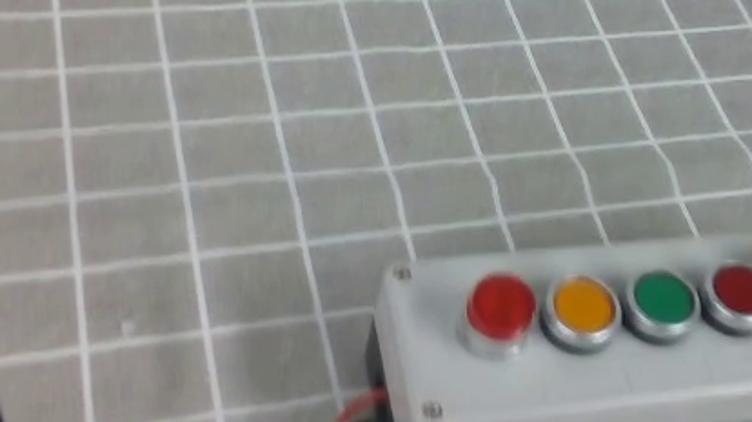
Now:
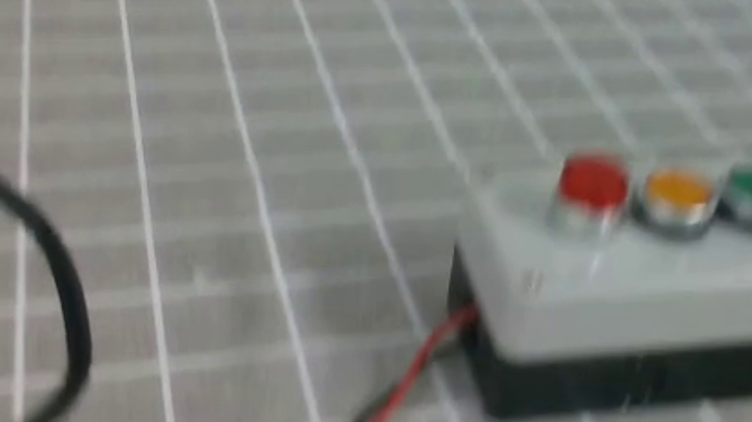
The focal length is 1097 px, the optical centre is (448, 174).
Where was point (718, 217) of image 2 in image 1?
[621, 328]
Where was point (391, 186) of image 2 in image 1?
[321, 206]
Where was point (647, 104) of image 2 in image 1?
[587, 92]
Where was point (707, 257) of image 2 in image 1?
[606, 374]
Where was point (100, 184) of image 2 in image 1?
[30, 207]
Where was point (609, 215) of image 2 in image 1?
[515, 339]
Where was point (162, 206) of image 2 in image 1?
[91, 236]
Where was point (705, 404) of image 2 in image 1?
out of view
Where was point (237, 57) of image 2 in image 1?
[171, 31]
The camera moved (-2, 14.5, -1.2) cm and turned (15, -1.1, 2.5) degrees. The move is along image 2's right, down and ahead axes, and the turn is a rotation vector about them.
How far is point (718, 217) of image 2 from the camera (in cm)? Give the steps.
Same point in image 1: (621, 328)
Lens distortion: small
With the camera's turn undone = (621, 328) rotated by (-15, 1.1, -2.5) degrees = (670, 631)
Parallax in y = 631 - 217 = 414 px
Pixels from centre = 631 - 174 = 457 px
Depth = (focal length × move down - pixels from centre × move ahead) / parallax = (1097 × 14.5 - 457 × (-1.2)) / 414 = (15906.5 - (-548.4)) / 414 = 16454.9 / 414 = 39.7 cm
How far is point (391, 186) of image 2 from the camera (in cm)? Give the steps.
Same point in image 1: (321, 206)
Lens distortion: small
With the camera's turn undone = (321, 206) rotated by (-15, 1.1, -2.5) degrees = (345, 507)
Parallax in y = 507 - 186 = 321 px
Pixels from centre = 507 - 174 = 333 px
Depth = (focal length × move down - pixels from centre × move ahead) / parallax = (1097 × 14.5 - 333 × (-1.2)) / 321 = (15906.5 - (-399.6)) / 321 = 16306.1 / 321 = 50.8 cm
